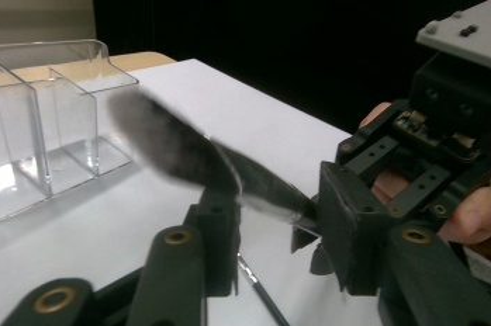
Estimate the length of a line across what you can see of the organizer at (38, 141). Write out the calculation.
Real span ≈ 12.2 cm
Edges: (45, 42), (45, 200)
Span in pixels = 200 - 42 = 158 px
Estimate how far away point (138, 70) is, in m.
0.477
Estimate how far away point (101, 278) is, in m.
0.203
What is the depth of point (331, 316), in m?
0.228
